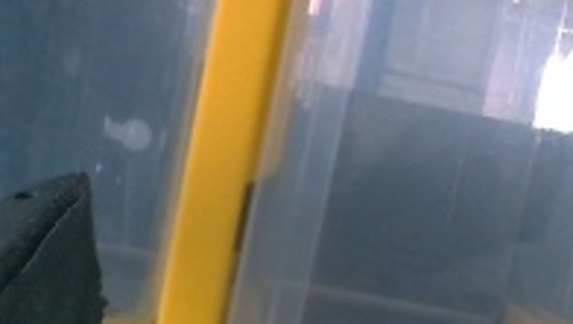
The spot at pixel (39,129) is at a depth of 12.8 cm.
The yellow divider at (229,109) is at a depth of 11.7 cm.
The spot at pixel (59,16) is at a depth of 12.8 cm.
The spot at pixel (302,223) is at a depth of 11.9 cm.
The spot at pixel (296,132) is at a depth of 12.0 cm.
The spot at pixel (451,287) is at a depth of 12.8 cm.
